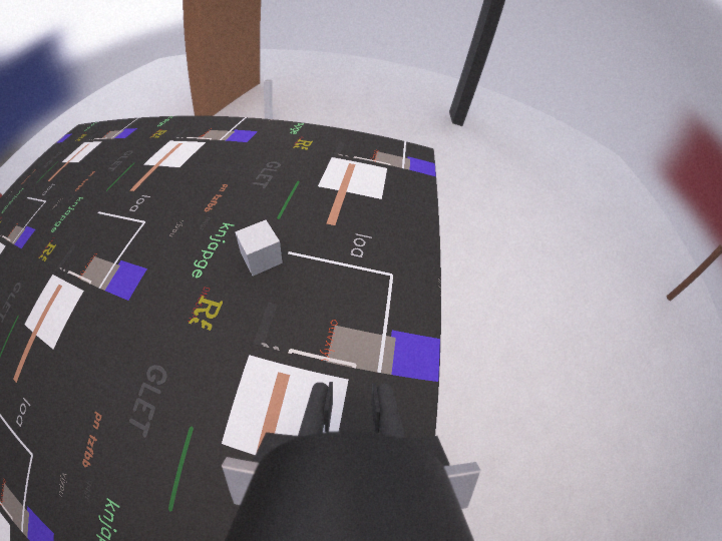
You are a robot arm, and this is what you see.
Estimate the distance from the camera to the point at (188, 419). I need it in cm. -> ~18.9 cm
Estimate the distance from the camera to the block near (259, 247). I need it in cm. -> ~26.3 cm
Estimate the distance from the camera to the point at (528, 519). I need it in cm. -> ~57.0 cm
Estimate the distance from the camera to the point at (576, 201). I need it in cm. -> ~179.6 cm
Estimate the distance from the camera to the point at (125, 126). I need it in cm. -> ~47.1 cm
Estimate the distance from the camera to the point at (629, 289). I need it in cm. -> ~130.4 cm
